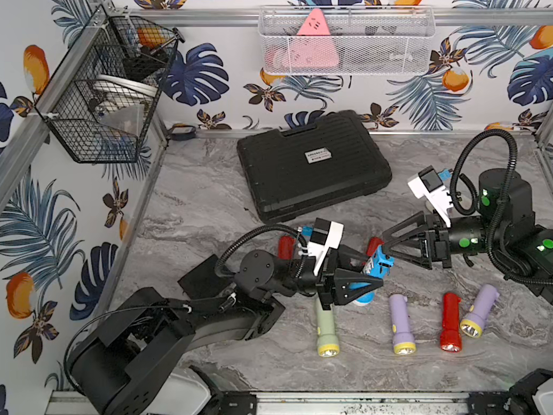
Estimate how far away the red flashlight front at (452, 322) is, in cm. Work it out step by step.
True span ≈ 13.0 cm
Endpoints: (452, 291), (452, 353)
Apparent span = 353 − 291 = 62 px
Focal length ≈ 400 px
Distance from the camera = focal length × true span / apparent span = 400 × 13.0 / 62 = 83.9 cm
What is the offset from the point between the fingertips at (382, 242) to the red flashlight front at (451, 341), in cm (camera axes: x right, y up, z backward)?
16.7, -23.4, -17.6
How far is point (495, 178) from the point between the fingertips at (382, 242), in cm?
20.1
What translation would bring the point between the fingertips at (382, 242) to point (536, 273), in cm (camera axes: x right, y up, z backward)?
18.6, -2.1, 13.0
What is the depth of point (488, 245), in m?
0.571
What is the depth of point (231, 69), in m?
1.108
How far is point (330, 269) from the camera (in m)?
0.638
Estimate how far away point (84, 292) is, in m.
0.897
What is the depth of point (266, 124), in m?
1.284
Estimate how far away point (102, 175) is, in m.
0.970
